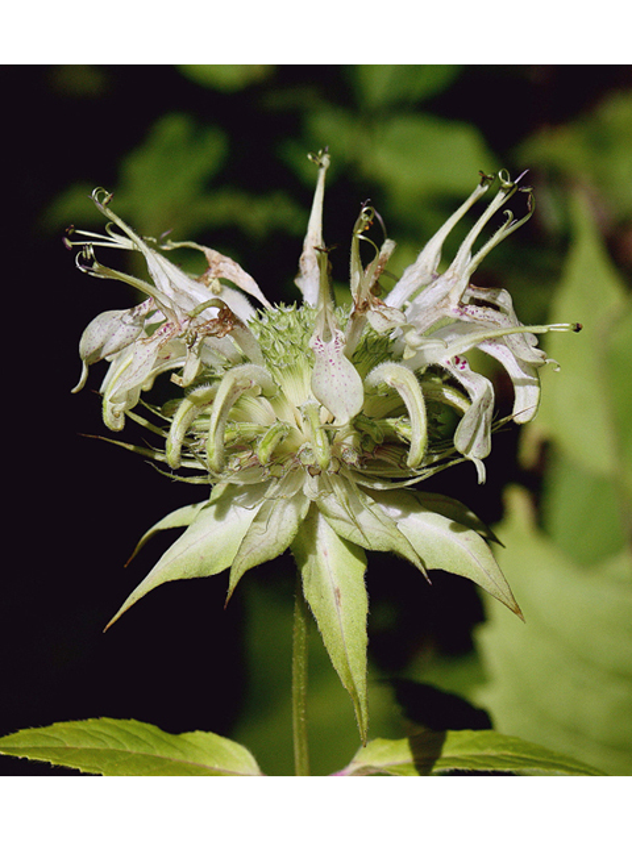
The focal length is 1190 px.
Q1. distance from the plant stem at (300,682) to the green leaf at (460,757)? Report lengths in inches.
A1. That's roughly 0.8 in.

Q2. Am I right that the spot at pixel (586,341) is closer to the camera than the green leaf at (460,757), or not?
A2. No.

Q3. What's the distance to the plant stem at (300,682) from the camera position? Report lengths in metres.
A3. Around 0.126 m.

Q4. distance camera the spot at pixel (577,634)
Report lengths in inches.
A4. Close to 5.7 in.

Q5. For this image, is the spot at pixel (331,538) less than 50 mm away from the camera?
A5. No.

